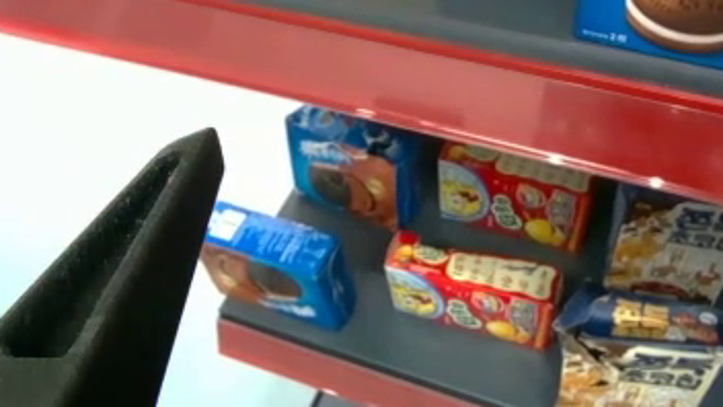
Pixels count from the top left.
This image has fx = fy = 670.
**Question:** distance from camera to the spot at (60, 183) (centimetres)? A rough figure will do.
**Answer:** about 163 cm

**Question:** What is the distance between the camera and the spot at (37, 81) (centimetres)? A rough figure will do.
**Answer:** about 183 cm

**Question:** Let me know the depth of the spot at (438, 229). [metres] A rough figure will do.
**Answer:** about 0.67 m

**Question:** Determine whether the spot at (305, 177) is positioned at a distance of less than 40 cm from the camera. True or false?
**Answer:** false

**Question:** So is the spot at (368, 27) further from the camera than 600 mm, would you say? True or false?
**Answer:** false

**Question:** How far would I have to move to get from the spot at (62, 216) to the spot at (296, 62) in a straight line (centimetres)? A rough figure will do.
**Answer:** about 142 cm

